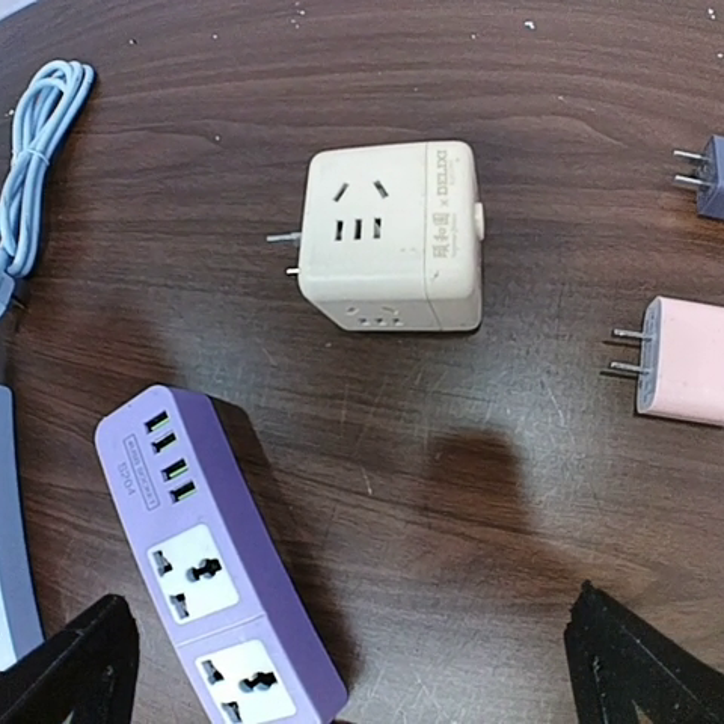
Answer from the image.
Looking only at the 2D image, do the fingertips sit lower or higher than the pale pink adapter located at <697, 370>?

lower

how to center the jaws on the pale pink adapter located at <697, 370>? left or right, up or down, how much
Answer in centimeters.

right 11.9 cm / up 2.4 cm

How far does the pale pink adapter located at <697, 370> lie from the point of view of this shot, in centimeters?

14.8 cm

